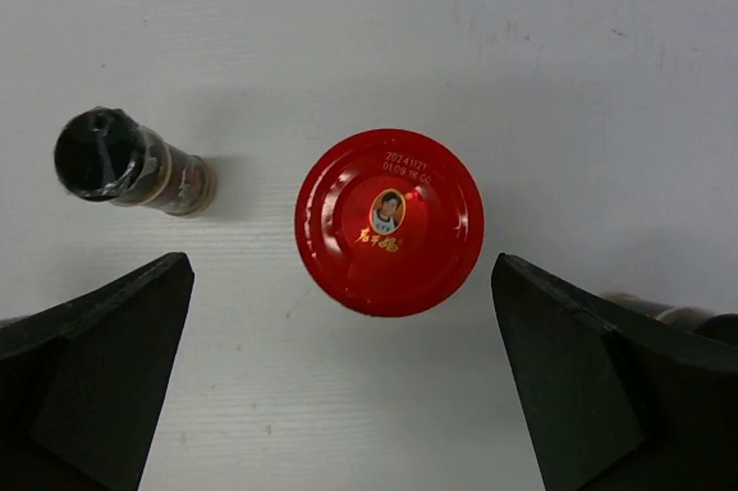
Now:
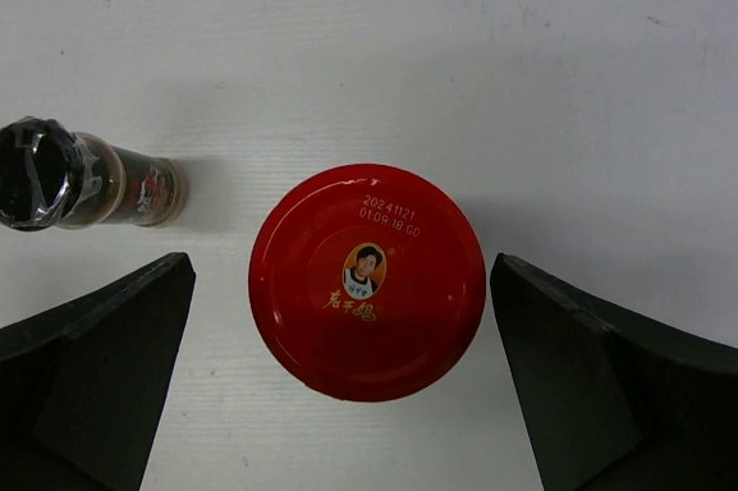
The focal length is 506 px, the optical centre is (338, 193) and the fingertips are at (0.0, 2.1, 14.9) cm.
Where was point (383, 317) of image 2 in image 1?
[403, 248]
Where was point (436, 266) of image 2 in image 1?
[445, 206]
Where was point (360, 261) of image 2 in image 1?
[384, 203]
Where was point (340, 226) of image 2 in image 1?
[368, 177]
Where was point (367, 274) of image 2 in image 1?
[390, 214]
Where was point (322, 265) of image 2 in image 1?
[354, 208]
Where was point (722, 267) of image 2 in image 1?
[686, 242]
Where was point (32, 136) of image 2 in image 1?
[103, 121]
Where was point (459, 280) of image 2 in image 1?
[463, 217]
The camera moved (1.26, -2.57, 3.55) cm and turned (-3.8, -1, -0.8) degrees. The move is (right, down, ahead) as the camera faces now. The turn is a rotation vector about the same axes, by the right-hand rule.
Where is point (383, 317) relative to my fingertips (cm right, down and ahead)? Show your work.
In image 1: (403, 248)
Lens distortion: small
With the camera's turn undone = (403, 248) rotated by (3.8, 1, 0.8) degrees = (411, 215)
Disparity in y = 215 - 317 = -102 px
Pixels from centre = 215 - 193 = 22 px
Depth = (focal length · move down - pixels from centre · move ahead) / disparity = (506 · (-2.57) - 22 · 3.55) / (-102) = (-1300.42 - 78.1) / (-102) = -1378.52 / (-102) = 13.5 cm
Right of the camera = (x - centre x) · depth / focal length = (383 - 338) · 13.5 / 506 = 1.2 cm
Down from the camera = (y - centre y) · depth / focal length = (317 - 193) · 13.5 / 506 = 3.3 cm
From the fingertips = (right, down, depth) - fingertips = (1.2, 3.3, 13.5) - (0.0, 2.1, 14.9) = (1.2, 1.2, -1.4) cm
Between the fingers? yes
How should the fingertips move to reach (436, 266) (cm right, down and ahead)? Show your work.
In image 1: (445, 206)
Lens distortion: small
With the camera's turn undone = (445, 206) rotated by (3.8, 1, 0.8) degrees = (454, 174)
Disparity in y = 174 - 266 = -92 px
Pixels from centre = 174 - 193 = -19 px
Depth = (focal length · move down - pixels from centre · move ahead) / disparity = (506 · (-2.57) - (-19) · 3.55) / (-92) = (-1300.42 - (-67.45)) / (-92) = -1232.97 / (-92) = 13.4 cm
Right of the camera = (x - centre x) · depth / focal length = (436 - 338) · 13.4 / 506 = 2.6 cm
Down from the camera = (y - centre y) · depth / focal length = (266 - 193) · 13.4 / 506 = 1.9 cm
From the fingertips = (right, down, depth) - fingertips = (2.6, 1.9, 13.4) - (0.0, 2.1, 14.9) = (2.6, -0.2, -1.5) cm
Between the fingers? maybe
